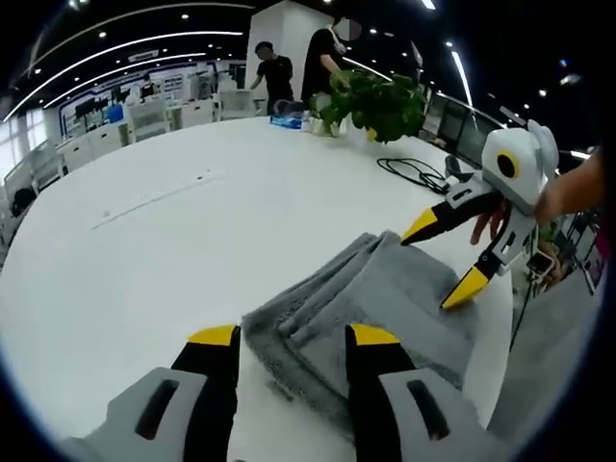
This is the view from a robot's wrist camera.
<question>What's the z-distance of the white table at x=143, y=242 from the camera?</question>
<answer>Somewhere near 21.0 cm.</answer>
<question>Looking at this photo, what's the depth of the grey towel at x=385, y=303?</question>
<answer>Maybe 14.8 cm.</answer>
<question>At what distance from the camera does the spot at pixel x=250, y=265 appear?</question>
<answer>21.3 cm from the camera.</answer>
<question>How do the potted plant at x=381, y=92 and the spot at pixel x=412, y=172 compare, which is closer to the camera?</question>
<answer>The potted plant at x=381, y=92, by the look of it.</answer>
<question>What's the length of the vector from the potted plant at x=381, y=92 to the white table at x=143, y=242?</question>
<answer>66.7 cm</answer>
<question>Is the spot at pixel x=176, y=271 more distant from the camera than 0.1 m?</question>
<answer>Yes</answer>
